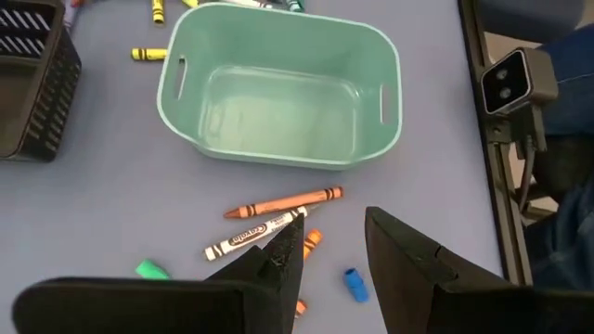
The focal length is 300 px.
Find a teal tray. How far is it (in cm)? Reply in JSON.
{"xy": [278, 93], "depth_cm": 25.7}
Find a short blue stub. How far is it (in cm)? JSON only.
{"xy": [354, 284], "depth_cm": 21.1}
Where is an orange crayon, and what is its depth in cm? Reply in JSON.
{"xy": [283, 201], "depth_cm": 22.7}
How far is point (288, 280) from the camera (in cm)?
7.2
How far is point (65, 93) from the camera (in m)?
0.217
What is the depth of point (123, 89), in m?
0.243
